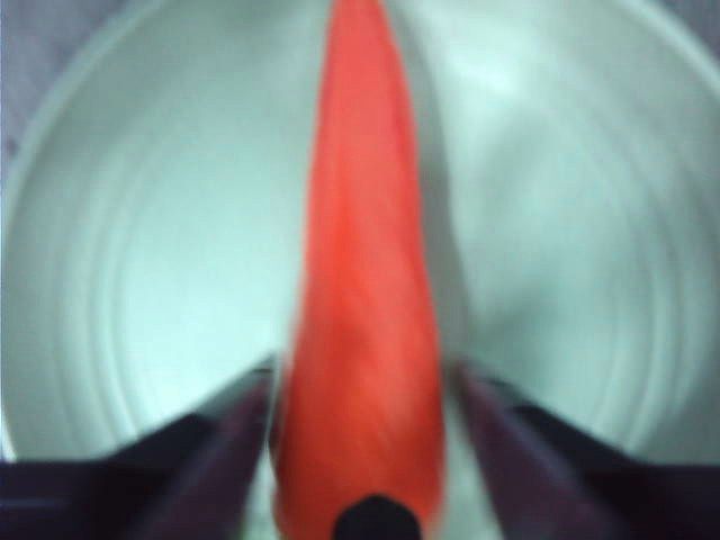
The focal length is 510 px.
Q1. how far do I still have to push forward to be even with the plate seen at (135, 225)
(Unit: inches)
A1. The plate seen at (135, 225): 1.6 in.

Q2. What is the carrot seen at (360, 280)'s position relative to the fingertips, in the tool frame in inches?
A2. 0.1 in to the left, 1.2 in up and 0.6 in back in the gripper frame.

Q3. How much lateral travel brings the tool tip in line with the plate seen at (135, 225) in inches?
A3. 2.9 in to the left or so.

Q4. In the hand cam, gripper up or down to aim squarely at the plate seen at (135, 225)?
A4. Direction: up.

